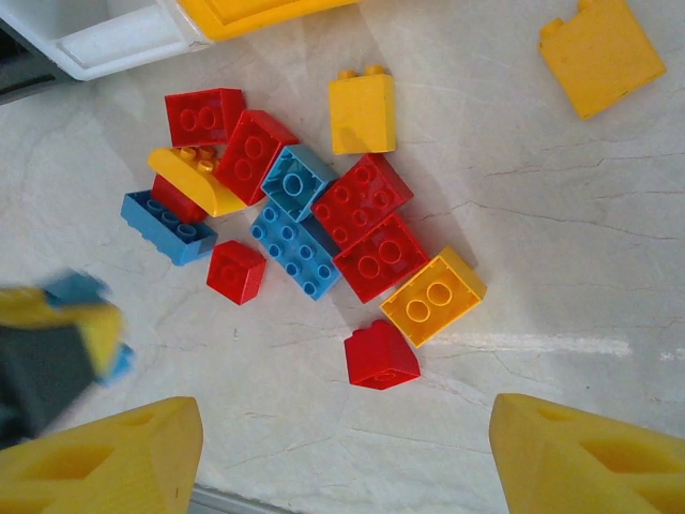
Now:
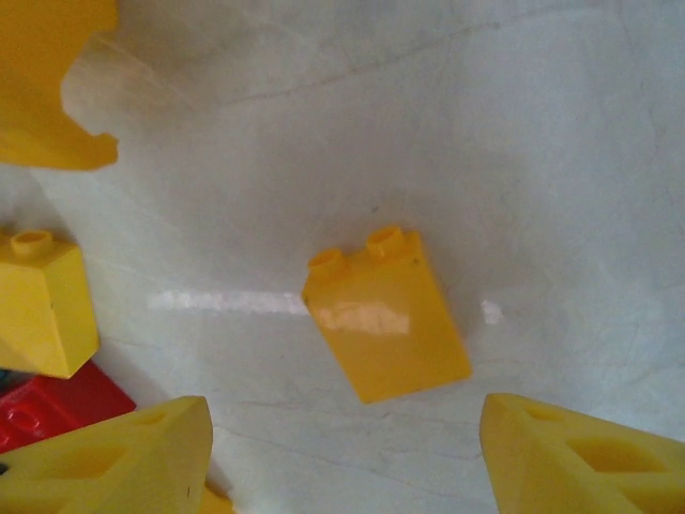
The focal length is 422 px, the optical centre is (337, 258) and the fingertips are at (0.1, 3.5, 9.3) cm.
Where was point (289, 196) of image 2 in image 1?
[523, 4]
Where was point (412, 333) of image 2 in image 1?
[616, 47]
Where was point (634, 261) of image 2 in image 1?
out of view
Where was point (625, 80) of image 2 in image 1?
out of view
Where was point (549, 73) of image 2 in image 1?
out of view
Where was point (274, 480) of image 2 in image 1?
[509, 249]
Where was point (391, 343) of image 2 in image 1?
[602, 59]
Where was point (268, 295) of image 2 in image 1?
[508, 79]
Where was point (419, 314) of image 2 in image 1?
[619, 32]
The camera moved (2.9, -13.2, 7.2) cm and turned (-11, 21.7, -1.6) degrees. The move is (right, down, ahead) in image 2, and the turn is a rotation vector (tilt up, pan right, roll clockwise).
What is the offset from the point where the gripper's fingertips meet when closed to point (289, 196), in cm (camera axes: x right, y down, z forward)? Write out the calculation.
Same point in image 1: (523, 4)
Lens distortion: small
With the camera's turn undone = (523, 4) rotated by (11, -21.7, 1.6) degrees = (373, -86)
Parallax in y = -86 − 196 = -282 px
Pixels from centre = -86 − 258 = -344 px
Depth = (focal length × move down − pixels from centre × move ahead) ÷ parallax = (422 × (-13.2) − (-344) × 7.2) ÷ (-282) = (-5570.4 − (-2476.8)) ÷ (-282) = -3093.6 ÷ (-282) = 11.0 cm
Right of the camera = (x − centre x) × depth ÷ focal length = (289 − 337) × 11.0 ÷ 422 = -1.3 cm
Down from the camera = (y − centre y) × depth ÷ focal length = (196 − 258) × 11.0 ÷ 422 = -1.6 cm
Offset = (right, down, depth) − fingertips = (-1.3, -1.6, 11.0) − (0.1, 3.5, 9.3) = (-1.4, -5.1, 1.7) cm
Is that point where the fingertips would close? no
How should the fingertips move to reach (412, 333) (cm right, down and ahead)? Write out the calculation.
Same point in image 1: (616, 47)
Lens distortion: small
With the camera's turn undone = (616, 47) rotated by (11, -21.7, 1.6) degrees = (448, -15)
Parallax in y = -15 − 333 = -348 px
Pixels from centre = -15 − 258 = -273 px
Depth = (focal length × move down − pixels from centre × move ahead) ÷ parallax = (422 × (-13.2) − (-273) × 7.2) ÷ (-348) = (-5570.4 − (-1965.6)) ÷ (-348) = -3604.8 ÷ (-348) = 10.4 cm
Right of the camera = (x − centre x) × depth ÷ focal length = (412 − 337) × 10.4 ÷ 422 = 1.8 cm
Down from the camera = (y − centre y) × depth ÷ focal length = (333 − 258) × 10.4 ÷ 422 = 1.8 cm
Offset = (right, down, depth) − fingertips = (1.8, 1.8, 10.4) − (0.1, 3.5, 9.3) = (1.7, -1.7, 1.1) cm
Is that point where the fingertips would close? no
